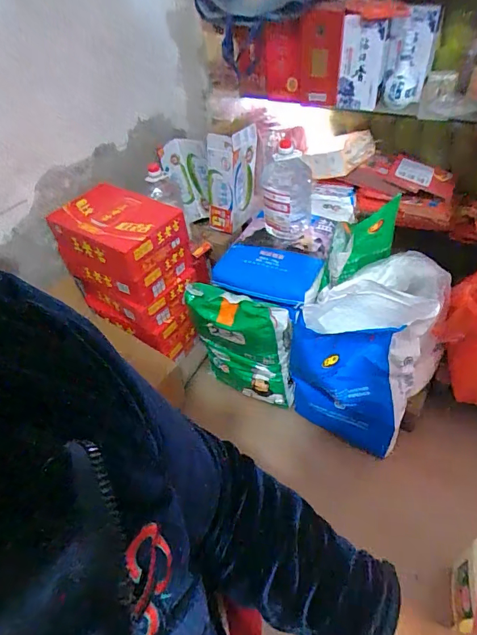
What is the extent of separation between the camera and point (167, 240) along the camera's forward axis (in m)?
1.366

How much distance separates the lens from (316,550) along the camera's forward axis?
13.83 inches

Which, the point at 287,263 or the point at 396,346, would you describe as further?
the point at 287,263

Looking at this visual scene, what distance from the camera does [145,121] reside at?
2004 millimetres

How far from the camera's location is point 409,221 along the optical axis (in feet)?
5.173

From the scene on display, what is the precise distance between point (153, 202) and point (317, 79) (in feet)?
2.361

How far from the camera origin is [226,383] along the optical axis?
5.235 ft

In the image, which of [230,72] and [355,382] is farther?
[230,72]

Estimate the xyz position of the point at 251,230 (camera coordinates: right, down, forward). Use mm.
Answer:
(53, -348, 1638)

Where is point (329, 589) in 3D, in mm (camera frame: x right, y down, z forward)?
(73, 218, 329)

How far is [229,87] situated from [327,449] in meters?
1.562

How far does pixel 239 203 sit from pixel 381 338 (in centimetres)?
94.6

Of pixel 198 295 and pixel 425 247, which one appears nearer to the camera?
pixel 198 295

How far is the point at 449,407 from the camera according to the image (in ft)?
4.436

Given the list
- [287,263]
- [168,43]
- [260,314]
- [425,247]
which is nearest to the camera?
[260,314]

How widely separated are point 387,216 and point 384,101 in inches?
19.82

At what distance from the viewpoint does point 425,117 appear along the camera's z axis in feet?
4.787

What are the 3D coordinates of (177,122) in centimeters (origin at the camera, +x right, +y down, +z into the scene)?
(-32.6, -104.4, 218.8)

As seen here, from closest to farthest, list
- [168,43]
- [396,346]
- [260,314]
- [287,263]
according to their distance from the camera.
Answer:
[396,346], [260,314], [287,263], [168,43]

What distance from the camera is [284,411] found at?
154.3 cm

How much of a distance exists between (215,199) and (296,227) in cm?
49.3

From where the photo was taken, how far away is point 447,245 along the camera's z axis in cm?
155.4

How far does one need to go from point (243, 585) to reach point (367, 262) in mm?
1180
